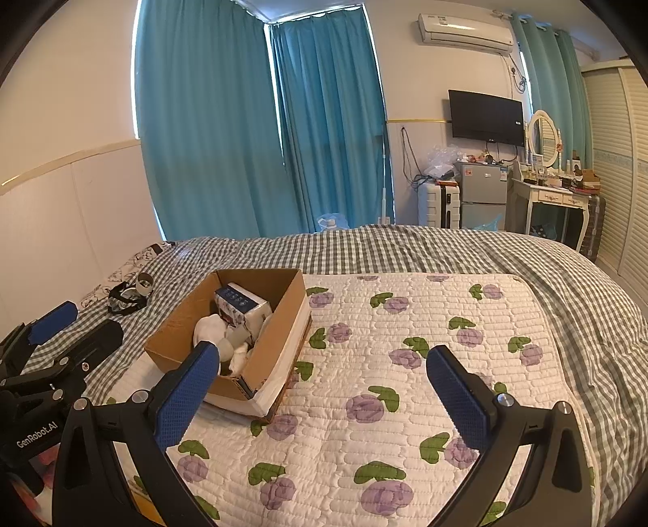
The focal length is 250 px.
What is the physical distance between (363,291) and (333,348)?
137mm

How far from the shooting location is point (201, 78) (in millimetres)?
981

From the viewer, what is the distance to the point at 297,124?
6.586 ft

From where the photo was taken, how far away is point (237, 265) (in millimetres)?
671

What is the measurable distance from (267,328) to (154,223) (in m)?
0.854

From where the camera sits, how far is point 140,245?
75.7 centimetres

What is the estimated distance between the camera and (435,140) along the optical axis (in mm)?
1749

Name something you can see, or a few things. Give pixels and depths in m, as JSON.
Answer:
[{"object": "box", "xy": [267, 352], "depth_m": 0.273}]

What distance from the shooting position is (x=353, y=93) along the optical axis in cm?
179.0

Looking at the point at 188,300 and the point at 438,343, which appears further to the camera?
the point at 188,300

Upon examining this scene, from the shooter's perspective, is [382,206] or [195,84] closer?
[195,84]

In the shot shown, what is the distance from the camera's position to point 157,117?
78.6 centimetres

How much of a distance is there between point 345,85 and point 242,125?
1.050m

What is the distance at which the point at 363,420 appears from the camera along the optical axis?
0.830 ft

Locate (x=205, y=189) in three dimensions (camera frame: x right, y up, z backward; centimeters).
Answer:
(-63.7, 44.4, -119.2)

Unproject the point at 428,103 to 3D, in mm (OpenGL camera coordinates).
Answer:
(888, 1419, -1620)

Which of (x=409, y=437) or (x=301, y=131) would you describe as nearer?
(x=409, y=437)

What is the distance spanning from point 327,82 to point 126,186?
1.935 m
